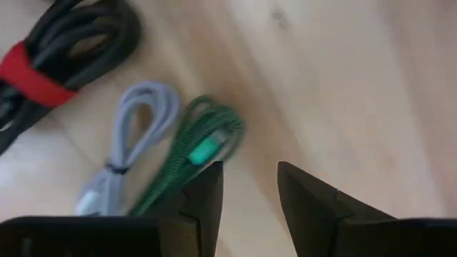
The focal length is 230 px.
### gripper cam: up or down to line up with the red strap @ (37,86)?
Up in the wrist-cam view.

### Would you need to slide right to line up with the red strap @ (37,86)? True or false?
false

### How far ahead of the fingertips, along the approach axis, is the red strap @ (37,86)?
Estimated 1.0 in.

